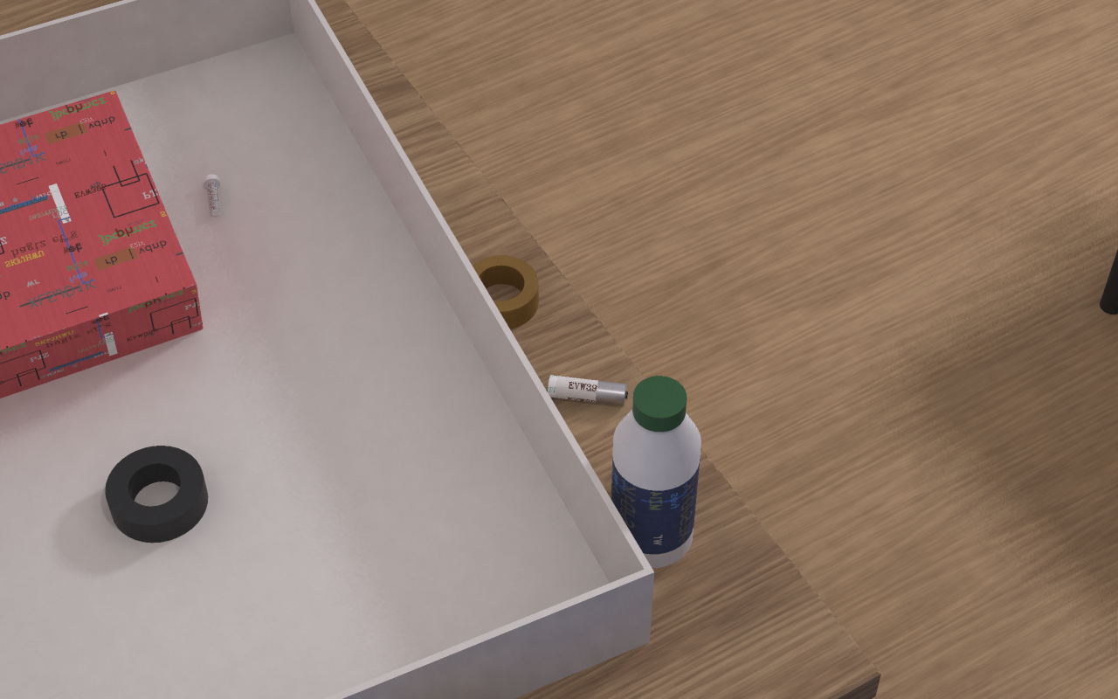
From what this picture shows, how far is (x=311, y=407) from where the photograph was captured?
3.957 ft

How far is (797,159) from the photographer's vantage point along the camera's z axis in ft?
7.887

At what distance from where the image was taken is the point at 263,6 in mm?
1408

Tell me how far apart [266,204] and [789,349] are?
100.5cm

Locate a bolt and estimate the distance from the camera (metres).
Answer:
[212, 187], 1.322 metres

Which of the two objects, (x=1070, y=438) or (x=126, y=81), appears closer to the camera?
(x=126, y=81)

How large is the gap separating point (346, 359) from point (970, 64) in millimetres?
1514

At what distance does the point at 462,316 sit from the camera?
1.240 m

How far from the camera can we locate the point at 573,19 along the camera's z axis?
258.0 cm

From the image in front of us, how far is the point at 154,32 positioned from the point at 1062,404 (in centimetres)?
120.2

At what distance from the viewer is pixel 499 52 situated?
99.87 inches

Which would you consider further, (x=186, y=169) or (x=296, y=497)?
(x=186, y=169)

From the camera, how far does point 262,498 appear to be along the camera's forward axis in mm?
1161

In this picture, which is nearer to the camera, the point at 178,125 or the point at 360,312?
the point at 360,312

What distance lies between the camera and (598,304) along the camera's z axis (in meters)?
2.248

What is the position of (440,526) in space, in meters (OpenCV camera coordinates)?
(-0.073, 0.108, 1.147)

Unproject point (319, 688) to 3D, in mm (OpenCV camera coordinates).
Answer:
(-138, 195, 1076)

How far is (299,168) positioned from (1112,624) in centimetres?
106.9
